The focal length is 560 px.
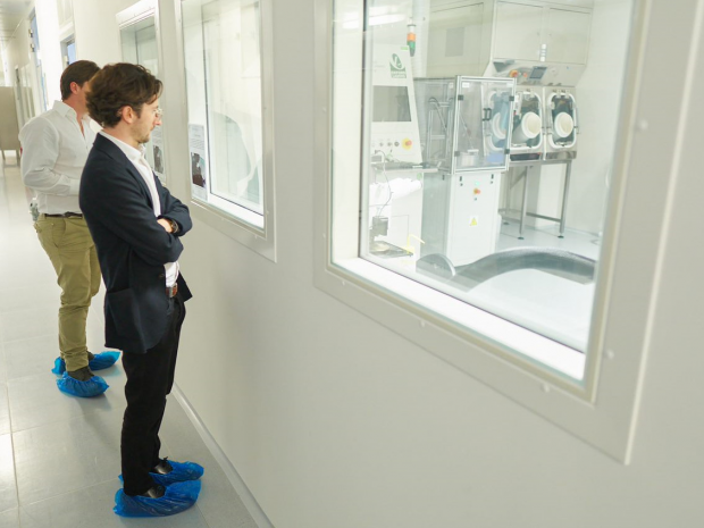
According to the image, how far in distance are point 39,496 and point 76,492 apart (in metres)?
0.15

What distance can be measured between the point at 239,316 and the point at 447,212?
1.08 metres

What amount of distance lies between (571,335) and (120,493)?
210cm

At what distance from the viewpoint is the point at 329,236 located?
1571 mm

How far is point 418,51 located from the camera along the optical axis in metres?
1.93

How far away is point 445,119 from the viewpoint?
2.66 meters

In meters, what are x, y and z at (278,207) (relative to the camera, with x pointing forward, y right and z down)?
(1.86, -0.24, -0.19)

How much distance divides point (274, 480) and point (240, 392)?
0.41m

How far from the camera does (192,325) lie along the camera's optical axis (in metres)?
2.92

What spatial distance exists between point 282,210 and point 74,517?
1.62 m

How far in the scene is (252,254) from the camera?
6.96ft

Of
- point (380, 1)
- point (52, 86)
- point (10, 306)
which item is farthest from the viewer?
point (52, 86)

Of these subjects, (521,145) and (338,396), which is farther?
(521,145)

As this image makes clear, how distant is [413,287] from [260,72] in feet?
3.41

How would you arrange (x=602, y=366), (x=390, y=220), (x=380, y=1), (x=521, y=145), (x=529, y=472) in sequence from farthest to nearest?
(x=521, y=145)
(x=390, y=220)
(x=380, y=1)
(x=529, y=472)
(x=602, y=366)

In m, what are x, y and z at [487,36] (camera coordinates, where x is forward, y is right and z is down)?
(2.89, 0.70, -1.17)

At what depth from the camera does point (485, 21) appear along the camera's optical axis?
2818 millimetres

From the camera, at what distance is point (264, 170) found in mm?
1923

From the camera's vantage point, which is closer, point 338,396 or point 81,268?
point 338,396

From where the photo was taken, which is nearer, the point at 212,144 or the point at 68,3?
the point at 212,144

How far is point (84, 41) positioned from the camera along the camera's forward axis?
169 inches

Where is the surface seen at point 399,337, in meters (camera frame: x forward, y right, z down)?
(1.35, 0.11, 0.18)

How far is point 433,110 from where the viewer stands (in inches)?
98.9
